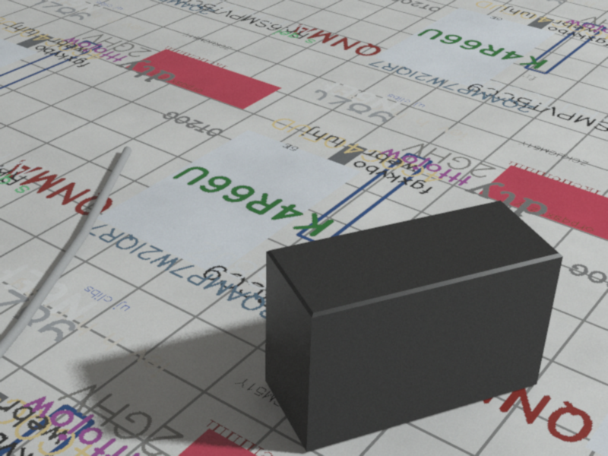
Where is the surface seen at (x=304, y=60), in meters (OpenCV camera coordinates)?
(0.000, -0.110, 0.650)

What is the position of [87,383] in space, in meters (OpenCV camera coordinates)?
(-0.084, 0.060, 0.385)

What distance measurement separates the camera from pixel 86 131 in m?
0.559

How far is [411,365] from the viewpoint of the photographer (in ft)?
1.162

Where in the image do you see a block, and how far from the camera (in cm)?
(406,320), 34.1 cm

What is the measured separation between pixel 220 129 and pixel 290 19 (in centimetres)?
17.7

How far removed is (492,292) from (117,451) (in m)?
0.145

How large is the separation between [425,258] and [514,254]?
3.2 centimetres

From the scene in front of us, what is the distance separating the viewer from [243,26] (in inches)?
27.42

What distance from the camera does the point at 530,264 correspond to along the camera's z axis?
351 millimetres

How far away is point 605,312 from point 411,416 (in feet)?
0.378

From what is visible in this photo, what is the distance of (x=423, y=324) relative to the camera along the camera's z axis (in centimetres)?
34.5

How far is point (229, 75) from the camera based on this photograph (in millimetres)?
627

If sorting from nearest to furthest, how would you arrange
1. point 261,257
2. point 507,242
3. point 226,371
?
1. point 507,242
2. point 226,371
3. point 261,257

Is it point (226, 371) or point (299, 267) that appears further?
point (226, 371)

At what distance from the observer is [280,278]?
345mm

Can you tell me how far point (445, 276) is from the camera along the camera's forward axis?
13.47 inches

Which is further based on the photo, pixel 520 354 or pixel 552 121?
pixel 552 121
